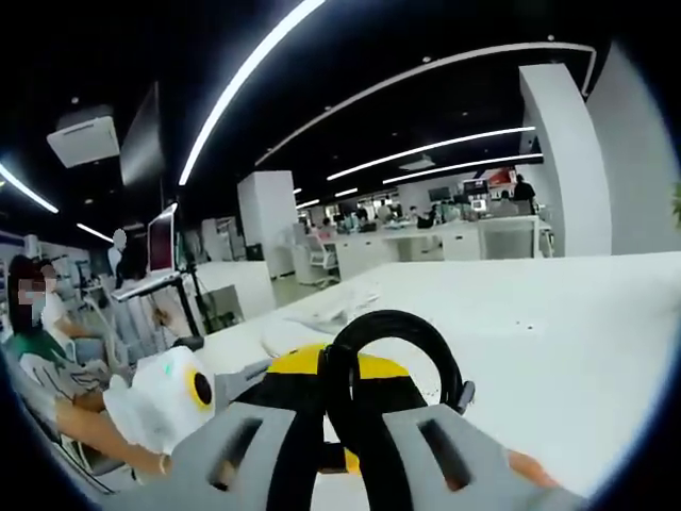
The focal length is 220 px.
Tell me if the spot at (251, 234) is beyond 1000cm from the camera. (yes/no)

no

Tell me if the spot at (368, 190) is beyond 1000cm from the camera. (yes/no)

no

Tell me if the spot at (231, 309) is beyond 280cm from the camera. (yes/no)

no

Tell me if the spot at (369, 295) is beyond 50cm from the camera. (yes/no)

yes

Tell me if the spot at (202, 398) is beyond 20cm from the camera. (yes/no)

no

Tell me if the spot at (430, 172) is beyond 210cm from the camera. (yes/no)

yes

